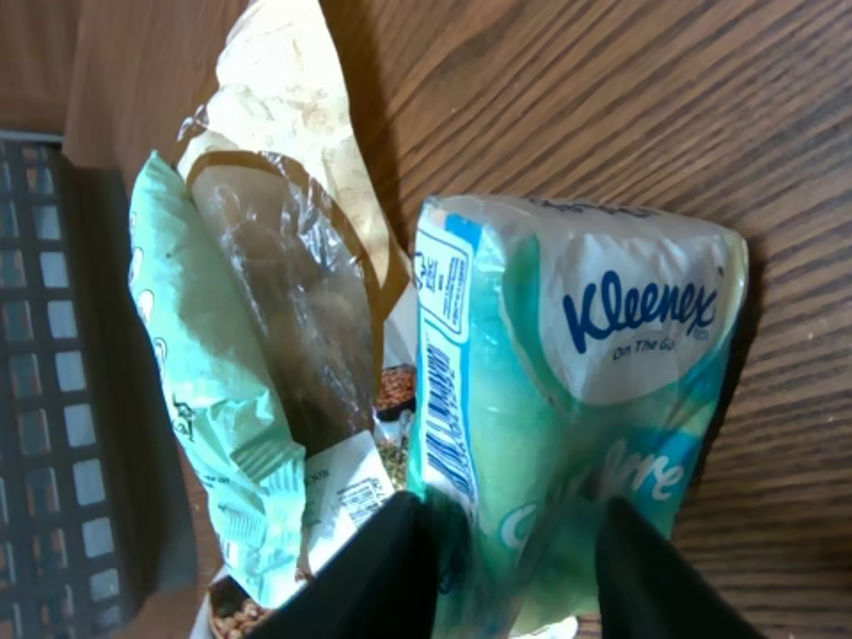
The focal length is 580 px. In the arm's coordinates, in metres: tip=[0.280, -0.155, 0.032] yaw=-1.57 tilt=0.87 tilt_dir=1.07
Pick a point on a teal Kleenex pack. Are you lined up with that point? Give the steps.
Teal Kleenex pack: pixel (597, 355)
Where the gripper would land, going straight down: (504, 524)
Gap right in the picture ≈ 0.020 m
Gap up in the picture ≈ 0.030 m
Picture right, in the arm's axes = (cos(yaw), sin(yaw)) = (cos(-1.57), sin(-1.57)) = (0.001, -1.000)
Picture up, in the arm's axes = (-sin(yaw), cos(yaw)) = (1.000, 0.001)
Move = gap right * picture right + gap up * picture up = 0.020 * (0.001, -1.000) + 0.030 * (1.000, 0.001) = (0.030, -0.020) m
Goal = tip + move = (0.280, -0.155) + (0.030, -0.020) = (0.310, -0.175) m
Length of the move = sqrt(0.030^2 + (-0.020)^2) = 0.036 m
Lined up (within 0.02 m)? 0.036 >= 0.02, so no
